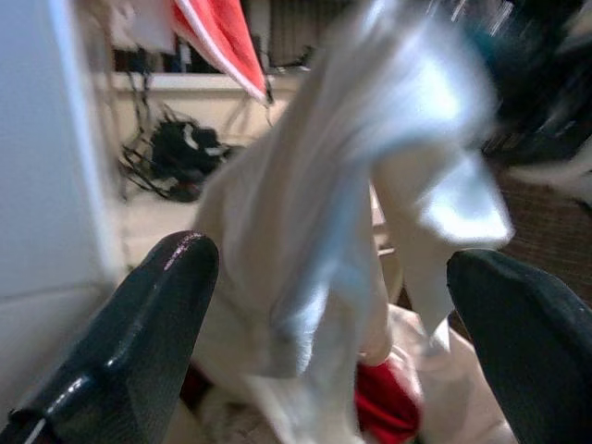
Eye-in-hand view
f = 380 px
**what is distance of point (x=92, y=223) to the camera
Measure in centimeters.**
26 cm from the camera.

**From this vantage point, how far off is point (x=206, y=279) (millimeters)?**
Maybe 94 mm.

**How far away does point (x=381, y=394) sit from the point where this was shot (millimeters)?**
405 mm from the camera.

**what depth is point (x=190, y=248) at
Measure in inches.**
Somewhere near 3 in.

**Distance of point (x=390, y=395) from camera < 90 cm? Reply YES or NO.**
YES

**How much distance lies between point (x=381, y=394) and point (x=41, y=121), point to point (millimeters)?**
Best guess: 391 mm.

